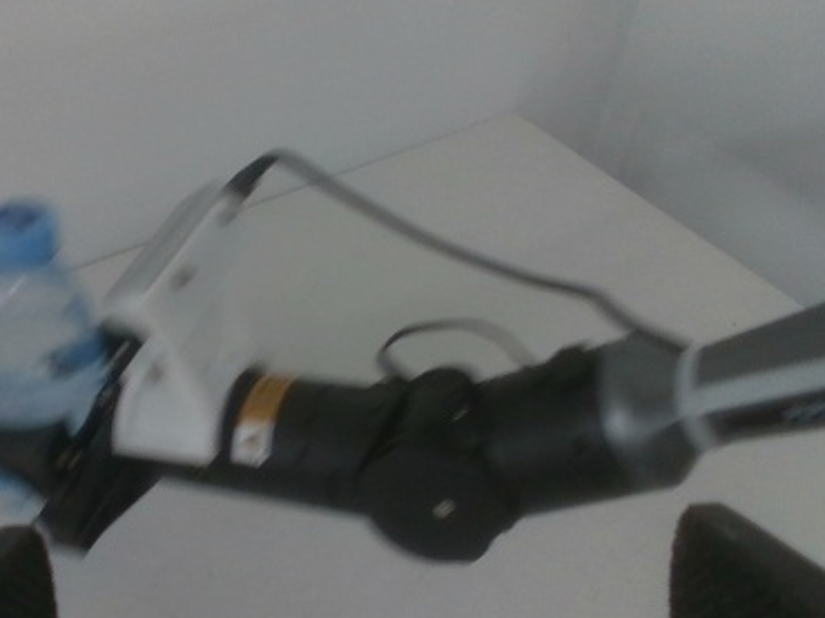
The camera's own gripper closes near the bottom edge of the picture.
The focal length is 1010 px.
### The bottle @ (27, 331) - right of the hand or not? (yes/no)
No

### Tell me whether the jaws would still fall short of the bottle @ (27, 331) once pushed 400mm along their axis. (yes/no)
No

